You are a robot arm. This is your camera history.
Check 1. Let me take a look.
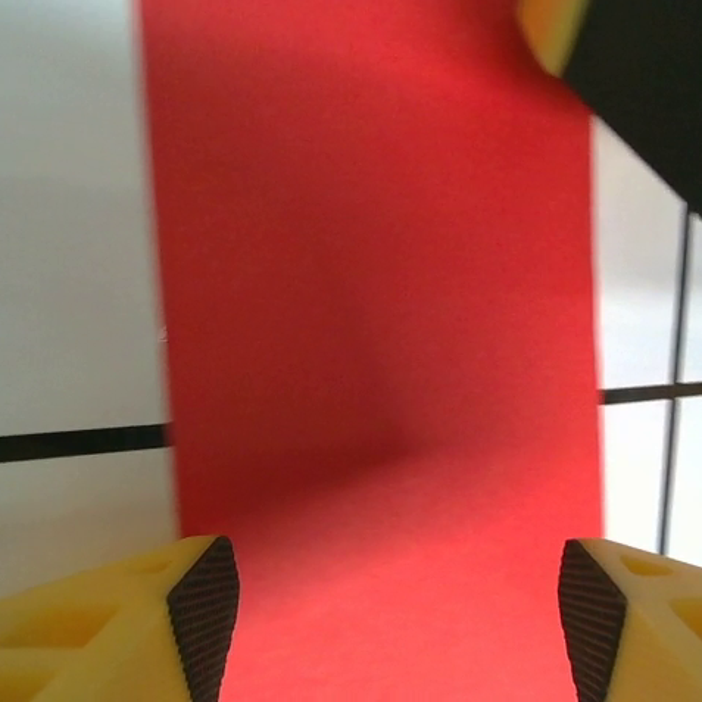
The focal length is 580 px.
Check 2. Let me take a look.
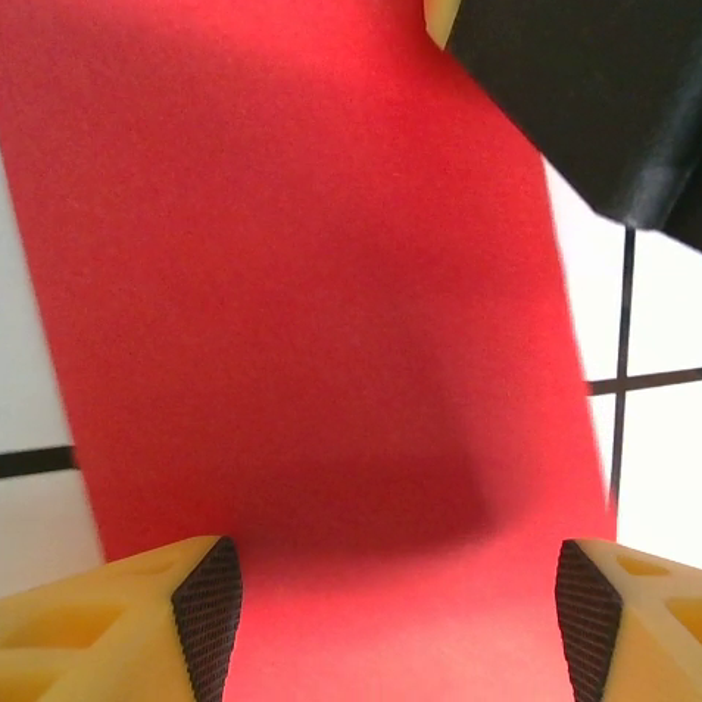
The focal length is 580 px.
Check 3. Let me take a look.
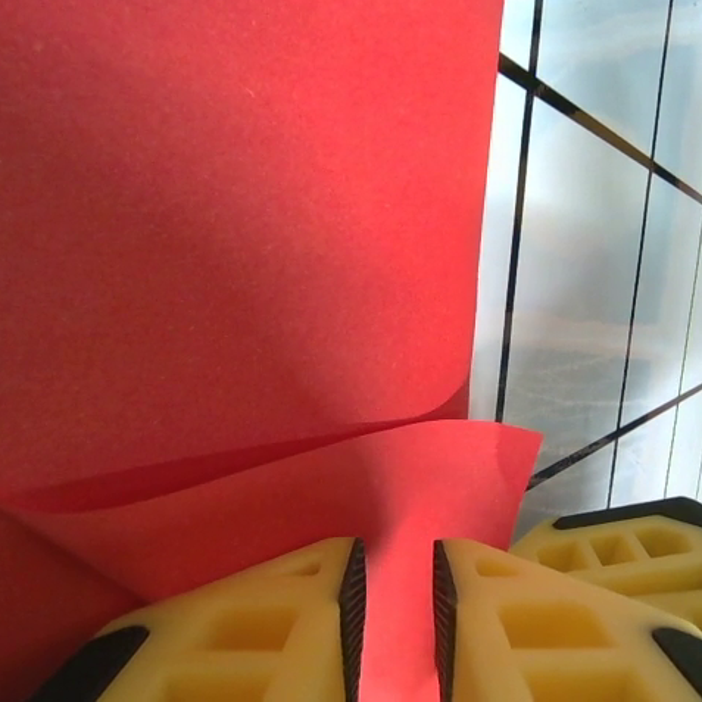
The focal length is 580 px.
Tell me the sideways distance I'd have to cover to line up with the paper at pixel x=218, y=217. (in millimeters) 23 left
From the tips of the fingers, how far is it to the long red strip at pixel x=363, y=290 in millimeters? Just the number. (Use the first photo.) 49
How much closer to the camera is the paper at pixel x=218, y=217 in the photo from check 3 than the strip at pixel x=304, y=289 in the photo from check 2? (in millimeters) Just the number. 30
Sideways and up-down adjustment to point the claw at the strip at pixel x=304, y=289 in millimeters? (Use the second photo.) 17 left, 37 up
